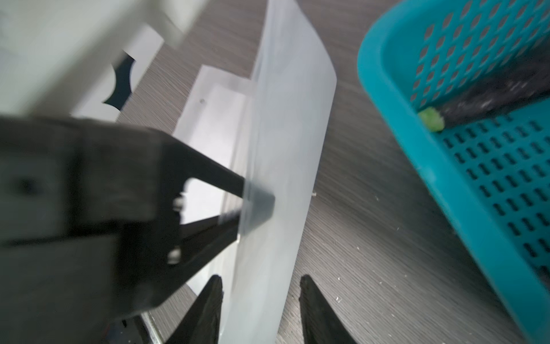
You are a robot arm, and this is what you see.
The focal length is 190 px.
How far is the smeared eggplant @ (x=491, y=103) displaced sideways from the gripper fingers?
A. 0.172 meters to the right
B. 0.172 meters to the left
A
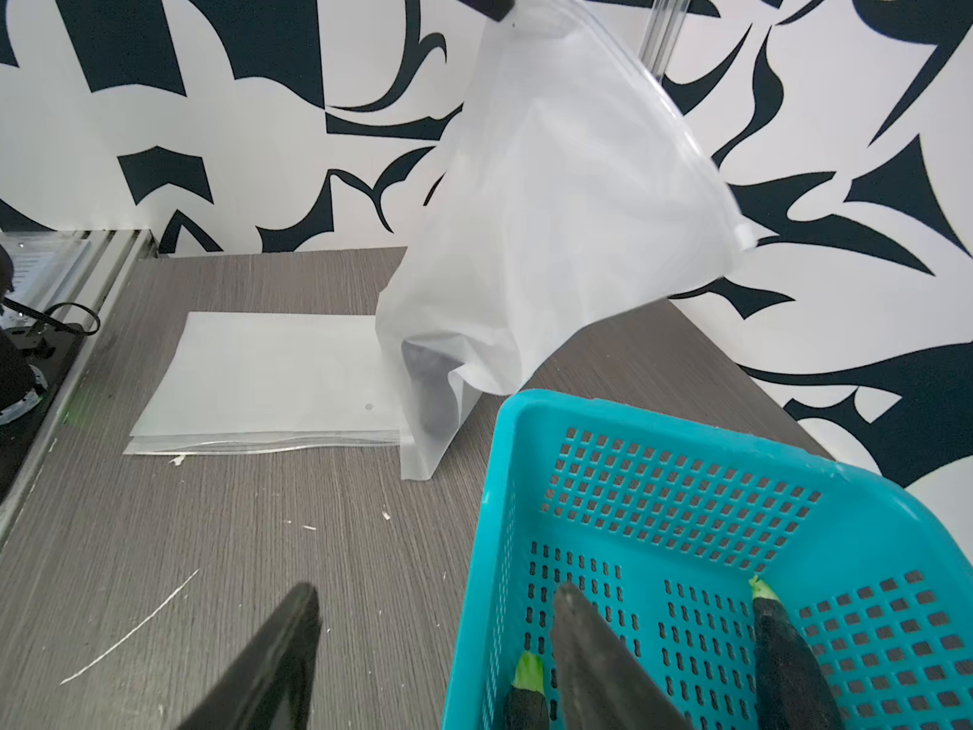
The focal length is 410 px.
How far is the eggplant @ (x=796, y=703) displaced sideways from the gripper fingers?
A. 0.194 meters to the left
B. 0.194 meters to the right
B
